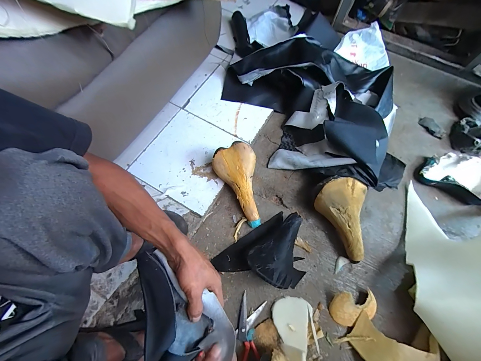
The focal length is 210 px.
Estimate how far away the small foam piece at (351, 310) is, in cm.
52.2
